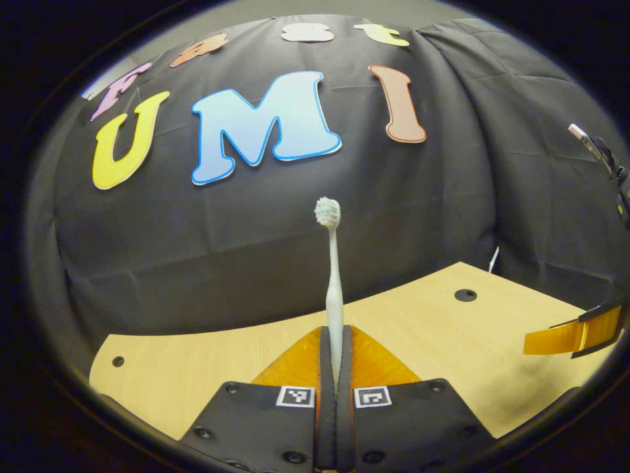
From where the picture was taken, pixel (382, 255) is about 62.1 cm away.
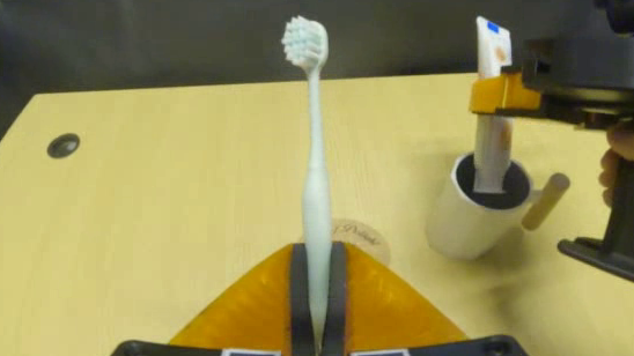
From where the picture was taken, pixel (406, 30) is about 67.8 cm away.
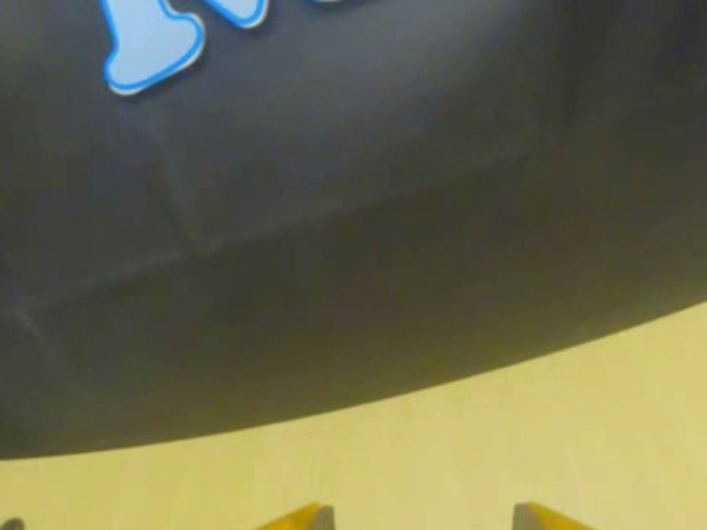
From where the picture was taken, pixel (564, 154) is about 42.7 cm away.
